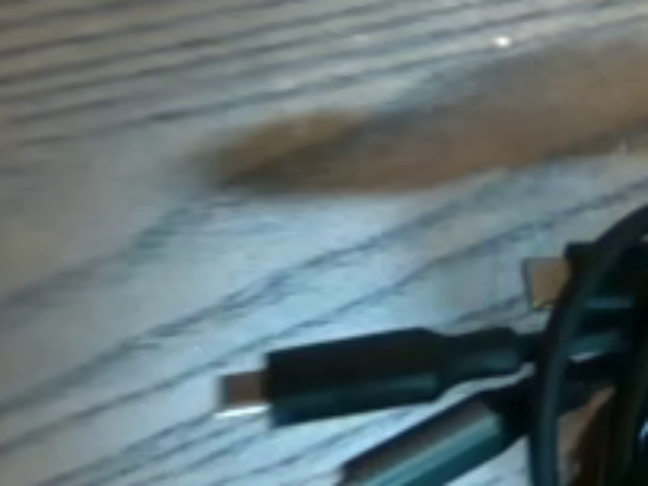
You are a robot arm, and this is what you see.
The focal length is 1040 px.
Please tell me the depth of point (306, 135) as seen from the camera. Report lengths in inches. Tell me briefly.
The depth is 6.2in.
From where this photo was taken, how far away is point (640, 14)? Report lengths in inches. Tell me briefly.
Approximately 6.0in.
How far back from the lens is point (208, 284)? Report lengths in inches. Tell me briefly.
I'd estimate 6.6in.
